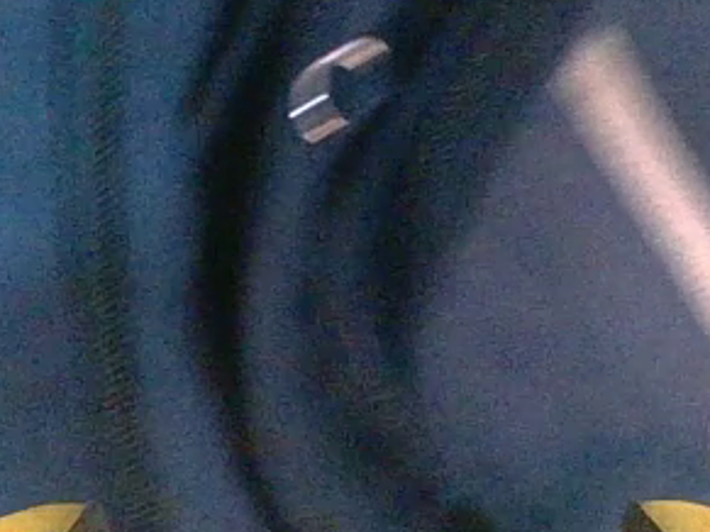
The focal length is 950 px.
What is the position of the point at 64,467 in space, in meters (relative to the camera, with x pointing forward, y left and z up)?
(0.156, 0.047, -0.033)

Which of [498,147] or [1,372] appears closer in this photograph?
[498,147]

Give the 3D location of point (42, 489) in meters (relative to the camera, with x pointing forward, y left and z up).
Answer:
(0.159, 0.052, -0.037)

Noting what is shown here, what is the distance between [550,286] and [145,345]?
63 mm

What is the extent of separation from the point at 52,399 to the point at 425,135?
7.3 cm

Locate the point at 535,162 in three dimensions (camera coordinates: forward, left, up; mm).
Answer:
(139, -26, 15)

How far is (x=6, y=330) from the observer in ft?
0.505

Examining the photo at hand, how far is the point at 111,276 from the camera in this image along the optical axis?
146mm

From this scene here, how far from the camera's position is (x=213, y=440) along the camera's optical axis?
0.153 meters

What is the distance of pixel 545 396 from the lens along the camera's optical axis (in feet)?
0.511

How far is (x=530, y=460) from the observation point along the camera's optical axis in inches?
6.26

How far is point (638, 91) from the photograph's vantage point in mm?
146

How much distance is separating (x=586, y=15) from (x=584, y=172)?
23 mm

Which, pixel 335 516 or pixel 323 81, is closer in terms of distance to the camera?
pixel 323 81

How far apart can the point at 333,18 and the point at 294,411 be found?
0.061 meters

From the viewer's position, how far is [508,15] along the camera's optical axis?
0.450 feet

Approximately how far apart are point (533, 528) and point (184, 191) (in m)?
0.083

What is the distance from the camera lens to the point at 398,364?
14.7cm

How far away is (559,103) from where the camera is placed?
13.7 centimetres

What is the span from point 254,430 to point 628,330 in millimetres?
64
